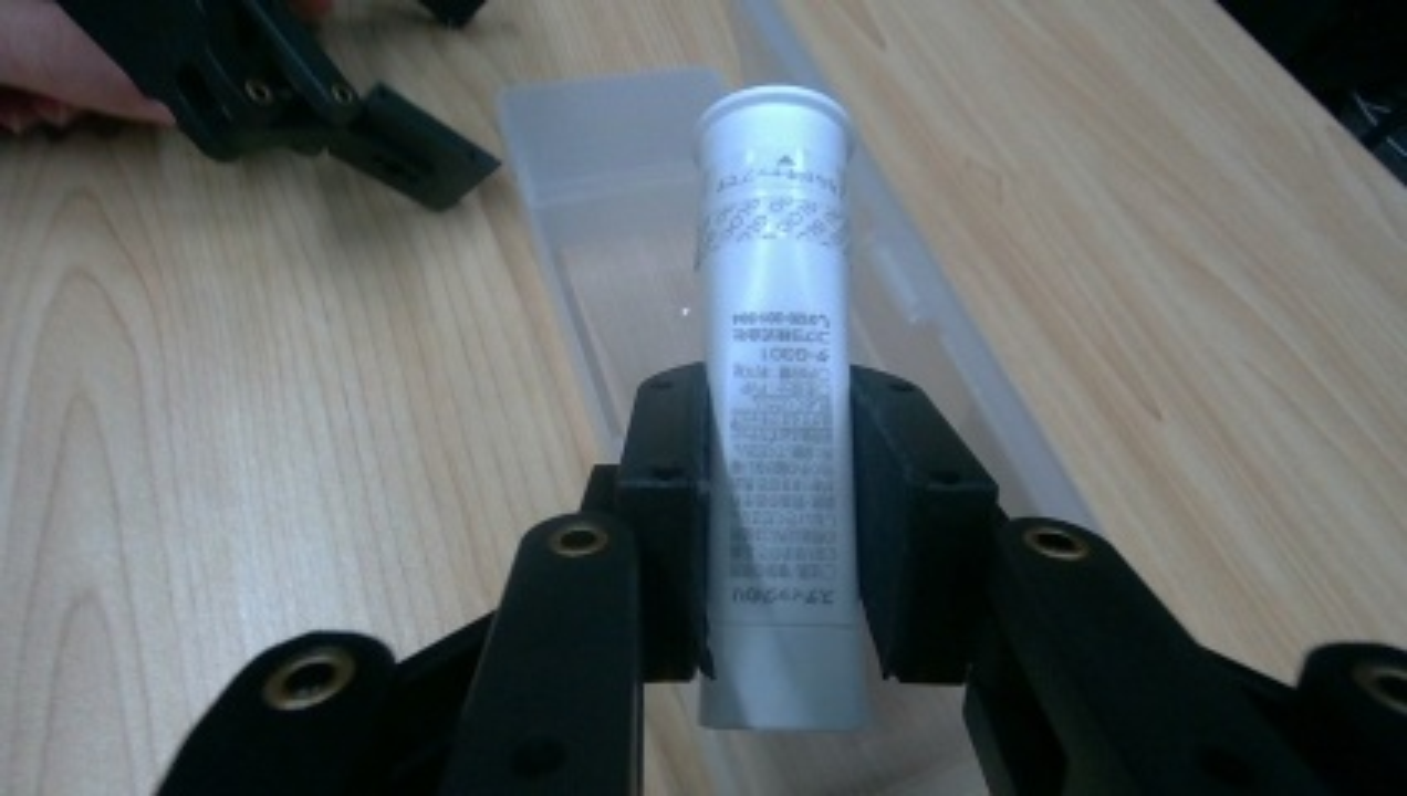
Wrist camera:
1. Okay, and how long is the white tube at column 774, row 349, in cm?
9.2
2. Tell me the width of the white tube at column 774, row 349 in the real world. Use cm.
1.9
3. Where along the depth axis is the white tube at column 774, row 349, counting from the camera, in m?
0.097
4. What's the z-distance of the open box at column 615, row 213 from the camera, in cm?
20.9
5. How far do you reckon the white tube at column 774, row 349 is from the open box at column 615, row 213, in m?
0.127
